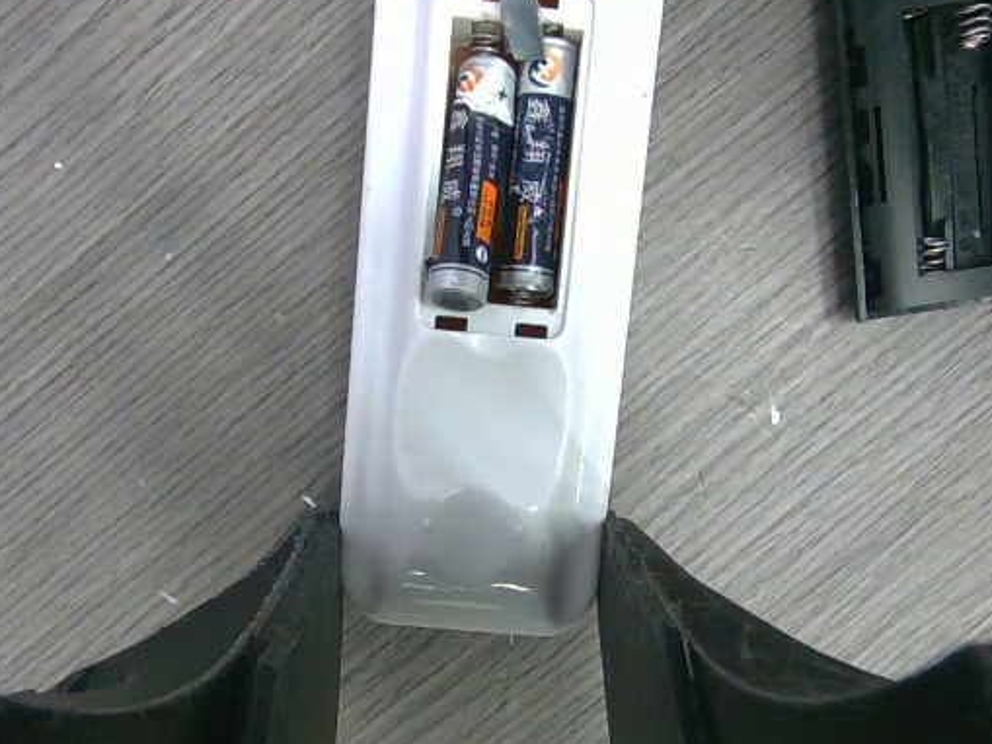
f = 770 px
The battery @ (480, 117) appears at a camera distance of 12.5 centimetres.
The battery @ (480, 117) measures 1.1 centimetres across.
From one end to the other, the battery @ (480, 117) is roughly 4.9 centimetres.
